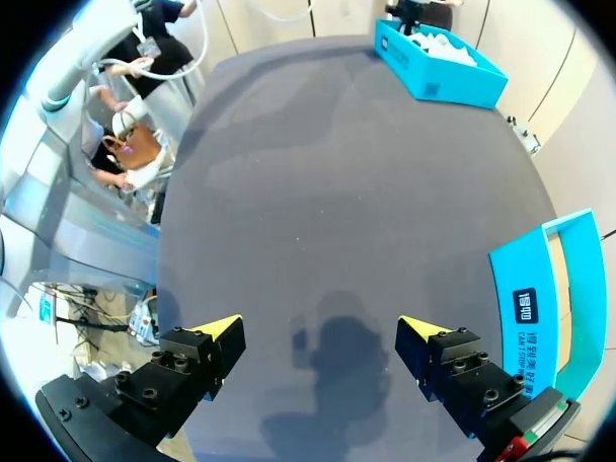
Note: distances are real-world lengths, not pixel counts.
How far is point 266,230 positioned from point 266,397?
0.28m

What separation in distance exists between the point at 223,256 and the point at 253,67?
0.69 m

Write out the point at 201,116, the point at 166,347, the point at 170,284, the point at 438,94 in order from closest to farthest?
the point at 166,347, the point at 170,284, the point at 438,94, the point at 201,116

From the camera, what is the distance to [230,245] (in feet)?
1.17

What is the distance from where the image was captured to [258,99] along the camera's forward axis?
496 millimetres

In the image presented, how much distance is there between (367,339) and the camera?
272 millimetres

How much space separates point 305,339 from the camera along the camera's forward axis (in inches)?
11.25

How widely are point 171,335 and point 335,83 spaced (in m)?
0.62

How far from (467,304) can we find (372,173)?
11.08 inches

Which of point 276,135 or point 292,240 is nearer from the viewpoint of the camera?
point 292,240

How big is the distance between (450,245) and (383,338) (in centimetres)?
18.7

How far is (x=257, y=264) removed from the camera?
0.34m

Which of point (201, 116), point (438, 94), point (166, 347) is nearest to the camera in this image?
point (166, 347)

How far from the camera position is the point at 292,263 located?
32.8cm

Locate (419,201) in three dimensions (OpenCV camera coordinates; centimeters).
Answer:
(19.2, -5.4, 33.0)

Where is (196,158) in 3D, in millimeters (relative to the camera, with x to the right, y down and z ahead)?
(-277, -180, 453)

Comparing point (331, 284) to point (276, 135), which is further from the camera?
point (276, 135)

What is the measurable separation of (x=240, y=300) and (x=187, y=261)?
0.14m

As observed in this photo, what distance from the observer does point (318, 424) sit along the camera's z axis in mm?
232

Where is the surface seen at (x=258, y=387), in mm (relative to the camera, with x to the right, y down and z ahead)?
(-83, 248, 267)

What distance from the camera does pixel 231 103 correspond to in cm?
51.4

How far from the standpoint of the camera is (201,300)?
331 millimetres
